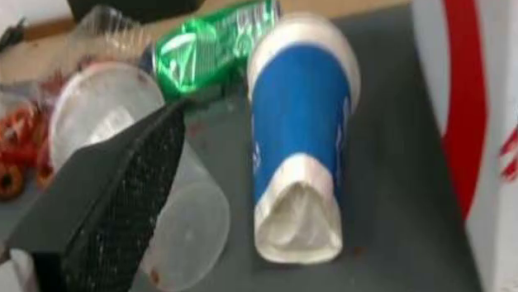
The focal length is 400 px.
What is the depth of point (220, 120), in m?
0.422
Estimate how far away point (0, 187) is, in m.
0.382
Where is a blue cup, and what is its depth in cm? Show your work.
Pixel: (298, 120)
Endpoints: (252, 139), (344, 139)
Apparent size = 344 - 252 = 92 px
True size: about 6.5 cm
Distance = focal length * true size / apparent size = 400 * 6.5 / 92 = 28.3 cm
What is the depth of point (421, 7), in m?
0.282
